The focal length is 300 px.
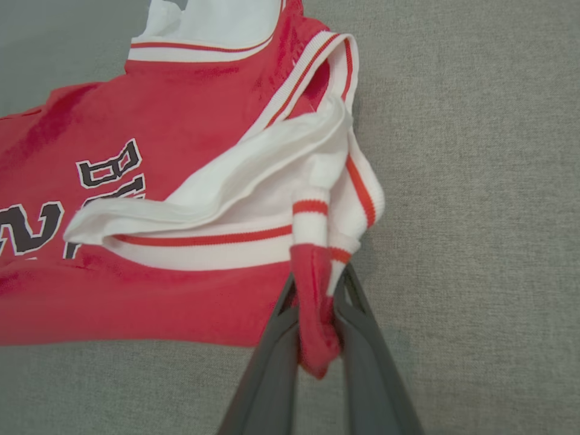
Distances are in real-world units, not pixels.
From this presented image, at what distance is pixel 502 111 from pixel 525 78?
0.096 ft

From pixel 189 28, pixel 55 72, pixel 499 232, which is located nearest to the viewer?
pixel 499 232

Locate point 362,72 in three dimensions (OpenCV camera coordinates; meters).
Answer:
(0.049, -0.098, 0.204)

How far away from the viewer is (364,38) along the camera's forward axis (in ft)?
0.714

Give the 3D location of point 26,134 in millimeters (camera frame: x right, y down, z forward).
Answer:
(-213, -67, 257)

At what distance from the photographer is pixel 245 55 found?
0.712ft

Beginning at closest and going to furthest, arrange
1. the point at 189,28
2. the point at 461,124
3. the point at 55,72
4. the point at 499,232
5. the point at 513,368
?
the point at 513,368 < the point at 499,232 < the point at 461,124 < the point at 189,28 < the point at 55,72

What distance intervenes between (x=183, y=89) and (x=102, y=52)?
14.6 cm

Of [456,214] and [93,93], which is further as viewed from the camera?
[93,93]

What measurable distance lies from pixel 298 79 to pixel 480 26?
0.436ft

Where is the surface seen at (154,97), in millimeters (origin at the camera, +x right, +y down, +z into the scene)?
(-99, -88, 235)

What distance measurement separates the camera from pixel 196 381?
15.8cm

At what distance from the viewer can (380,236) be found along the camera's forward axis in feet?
0.514

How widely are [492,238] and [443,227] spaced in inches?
0.95

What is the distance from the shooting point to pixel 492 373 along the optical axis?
0.398 ft

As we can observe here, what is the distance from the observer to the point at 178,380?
16.2 cm

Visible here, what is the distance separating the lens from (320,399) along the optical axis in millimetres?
138

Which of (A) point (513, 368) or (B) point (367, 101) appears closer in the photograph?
(A) point (513, 368)

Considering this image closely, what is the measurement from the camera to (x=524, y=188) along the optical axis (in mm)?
146

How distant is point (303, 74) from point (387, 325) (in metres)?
0.145

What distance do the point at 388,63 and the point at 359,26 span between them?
4.5 cm

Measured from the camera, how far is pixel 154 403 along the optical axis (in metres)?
0.161

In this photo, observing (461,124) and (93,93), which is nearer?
(461,124)
